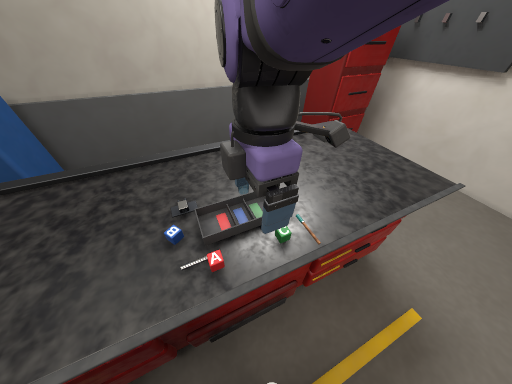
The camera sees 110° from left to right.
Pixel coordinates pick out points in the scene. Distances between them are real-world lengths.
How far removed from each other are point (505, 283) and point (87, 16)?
4.303m

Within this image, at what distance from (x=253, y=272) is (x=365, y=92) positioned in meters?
2.776

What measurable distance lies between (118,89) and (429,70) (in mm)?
3749

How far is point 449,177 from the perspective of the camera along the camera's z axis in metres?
2.329

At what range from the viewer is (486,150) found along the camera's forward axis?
198.8 cm

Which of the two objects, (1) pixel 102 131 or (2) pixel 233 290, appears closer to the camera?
(2) pixel 233 290

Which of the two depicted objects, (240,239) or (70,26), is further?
(70,26)

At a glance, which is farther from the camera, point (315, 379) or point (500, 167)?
point (500, 167)

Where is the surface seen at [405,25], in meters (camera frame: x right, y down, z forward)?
(1.874, -2.087, 2.268)

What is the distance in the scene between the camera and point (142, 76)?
212.0 cm

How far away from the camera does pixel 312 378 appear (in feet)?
3.402

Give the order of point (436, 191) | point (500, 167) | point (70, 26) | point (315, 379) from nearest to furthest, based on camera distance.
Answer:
point (436, 191)
point (315, 379)
point (70, 26)
point (500, 167)

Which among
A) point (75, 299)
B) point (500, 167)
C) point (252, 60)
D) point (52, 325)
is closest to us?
point (252, 60)

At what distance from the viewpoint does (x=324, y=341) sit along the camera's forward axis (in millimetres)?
1160

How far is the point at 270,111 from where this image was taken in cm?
16.4

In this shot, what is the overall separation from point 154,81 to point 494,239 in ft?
13.136

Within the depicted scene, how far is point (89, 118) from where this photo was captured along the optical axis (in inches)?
83.07

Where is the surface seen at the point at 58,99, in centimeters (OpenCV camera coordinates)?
(-212.8, -99.7, 194.9)

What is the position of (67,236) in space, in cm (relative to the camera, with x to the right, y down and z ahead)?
(-71.4, 16.9, 68.5)

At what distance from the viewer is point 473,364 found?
1094 millimetres

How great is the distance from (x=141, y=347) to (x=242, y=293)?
54.1 cm

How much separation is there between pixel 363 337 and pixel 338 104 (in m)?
2.403

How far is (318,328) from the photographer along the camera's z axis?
1210 mm
